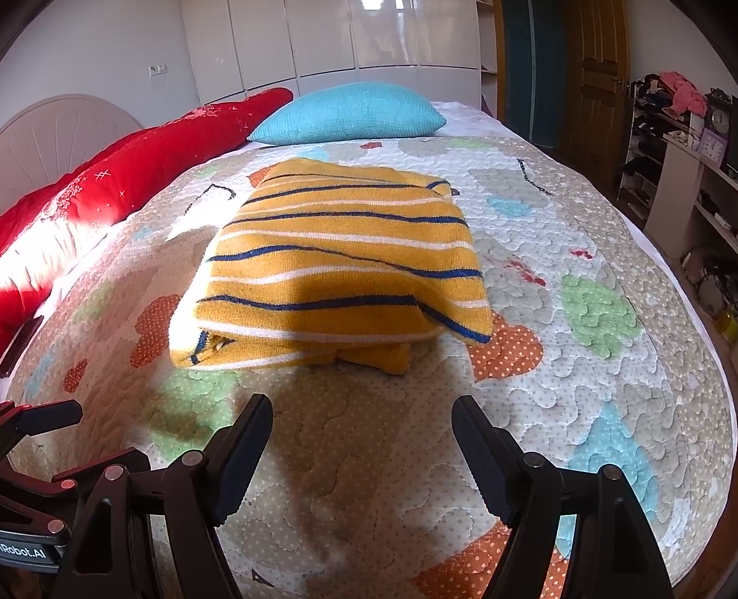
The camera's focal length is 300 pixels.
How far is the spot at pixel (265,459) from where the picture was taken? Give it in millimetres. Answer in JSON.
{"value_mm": 140}

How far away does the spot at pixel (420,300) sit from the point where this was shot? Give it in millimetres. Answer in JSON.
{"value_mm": 160}

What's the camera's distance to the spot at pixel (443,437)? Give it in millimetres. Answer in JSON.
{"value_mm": 142}

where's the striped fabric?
it's lying on top of the patterned quilt, in front of the blue pillow.

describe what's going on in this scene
it's a bedroom seen from a robot gripper, with its black fingers reaching in over a bed. a yellow cloth with navy and white stripes is lying folded or bunched up in the sunlight on a patterned quilt. there's a blue pillow and some red bedding further back, and cluttered shelves off to the right.

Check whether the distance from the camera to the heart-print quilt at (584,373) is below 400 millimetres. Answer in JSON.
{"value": true}

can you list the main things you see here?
bed, quilt, pillow, striped cloth, red bedding, shelves, door, gripper

